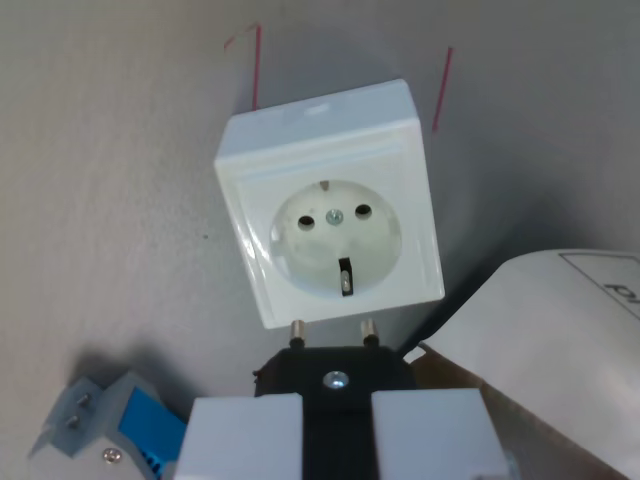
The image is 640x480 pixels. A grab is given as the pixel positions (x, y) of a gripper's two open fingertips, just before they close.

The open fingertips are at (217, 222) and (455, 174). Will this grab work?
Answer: Yes

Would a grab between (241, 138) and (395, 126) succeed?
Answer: No

